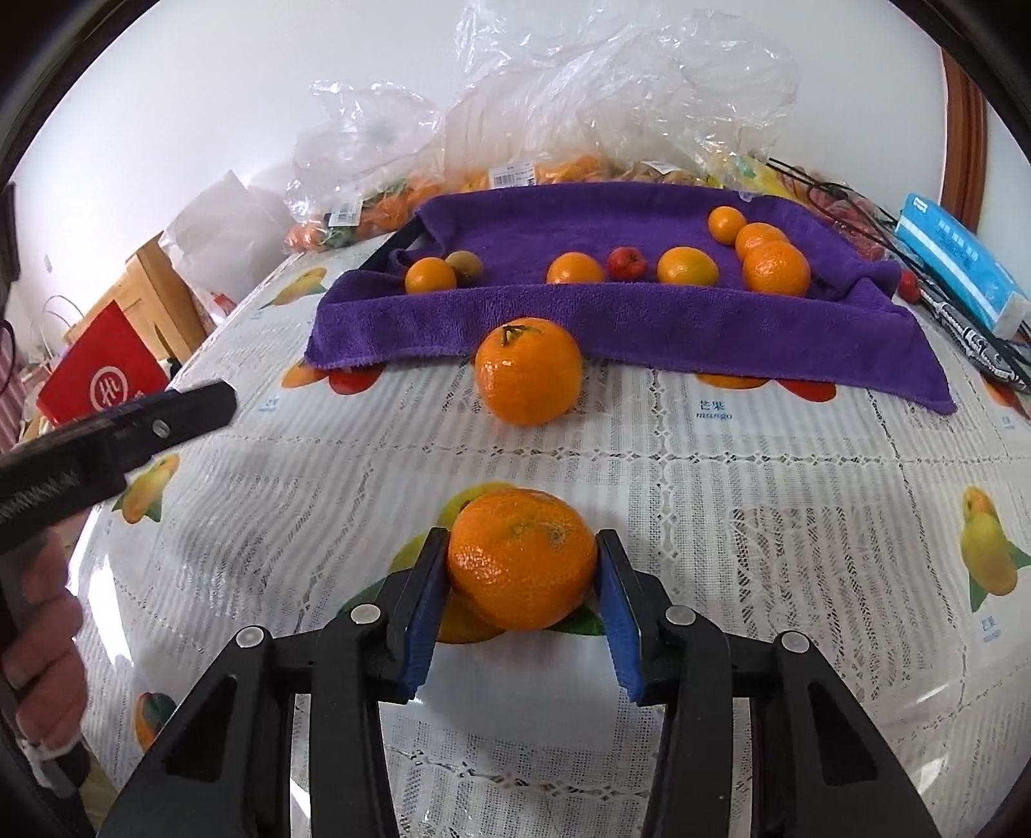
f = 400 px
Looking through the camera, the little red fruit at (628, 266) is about 20.8 centimeters away.
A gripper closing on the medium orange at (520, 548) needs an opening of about 3.9 centimeters.
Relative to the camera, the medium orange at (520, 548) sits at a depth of 9.5 centimeters.
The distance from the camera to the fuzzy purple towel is 13.9 centimeters.
